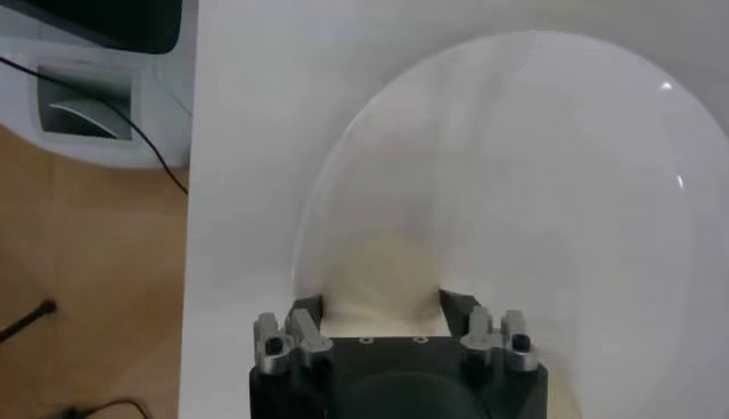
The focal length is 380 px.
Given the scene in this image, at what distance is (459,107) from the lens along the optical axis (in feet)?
0.79

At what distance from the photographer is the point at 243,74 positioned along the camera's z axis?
0.24 m

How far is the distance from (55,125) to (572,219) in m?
0.89

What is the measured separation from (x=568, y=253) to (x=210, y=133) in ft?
0.84

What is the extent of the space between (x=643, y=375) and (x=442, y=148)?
0.22 meters

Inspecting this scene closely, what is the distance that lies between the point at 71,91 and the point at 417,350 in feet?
2.87

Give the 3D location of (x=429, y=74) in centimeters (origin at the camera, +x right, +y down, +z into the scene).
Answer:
(3.8, -8.6, 22.7)

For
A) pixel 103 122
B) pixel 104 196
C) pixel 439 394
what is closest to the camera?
pixel 439 394

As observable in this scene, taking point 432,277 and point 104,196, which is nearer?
point 432,277

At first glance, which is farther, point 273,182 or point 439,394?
point 273,182

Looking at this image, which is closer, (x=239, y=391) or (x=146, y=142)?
(x=239, y=391)

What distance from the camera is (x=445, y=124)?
241 millimetres

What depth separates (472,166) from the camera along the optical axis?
250 mm

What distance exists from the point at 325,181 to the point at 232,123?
7.6 centimetres

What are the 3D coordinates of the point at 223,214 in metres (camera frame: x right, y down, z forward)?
(-0.095, -0.001, 0.248)

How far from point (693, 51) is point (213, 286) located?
0.37 metres

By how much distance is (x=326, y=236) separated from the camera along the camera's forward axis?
0.24 m

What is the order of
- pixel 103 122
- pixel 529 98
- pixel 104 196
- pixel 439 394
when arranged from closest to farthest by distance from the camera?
pixel 439 394, pixel 529 98, pixel 103 122, pixel 104 196

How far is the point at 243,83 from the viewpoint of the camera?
0.24 meters

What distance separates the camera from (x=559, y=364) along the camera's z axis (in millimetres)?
265

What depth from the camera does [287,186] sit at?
25.0cm

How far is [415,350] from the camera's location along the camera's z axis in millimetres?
156

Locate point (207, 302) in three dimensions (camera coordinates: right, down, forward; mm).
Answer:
(-107, 57, 250)
